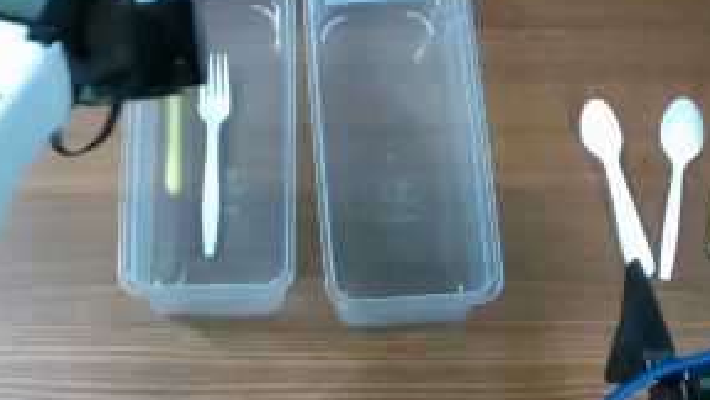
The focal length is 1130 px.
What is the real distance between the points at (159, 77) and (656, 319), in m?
0.348
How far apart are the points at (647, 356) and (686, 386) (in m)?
0.028
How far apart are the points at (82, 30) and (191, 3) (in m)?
0.171
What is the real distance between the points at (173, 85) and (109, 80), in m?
0.048
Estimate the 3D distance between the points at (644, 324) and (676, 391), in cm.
4.4
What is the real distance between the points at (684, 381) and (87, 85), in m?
0.418
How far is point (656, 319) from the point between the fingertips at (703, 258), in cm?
7.5
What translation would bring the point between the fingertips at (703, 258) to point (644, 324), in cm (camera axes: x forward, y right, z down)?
-4.9, -5.4, 4.1
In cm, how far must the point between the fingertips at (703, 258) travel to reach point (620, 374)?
10.1
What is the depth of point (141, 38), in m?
0.685
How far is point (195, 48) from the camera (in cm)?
71.8
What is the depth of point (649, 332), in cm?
68.9
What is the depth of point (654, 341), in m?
0.684
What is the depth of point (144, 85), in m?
0.726
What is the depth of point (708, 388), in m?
0.677
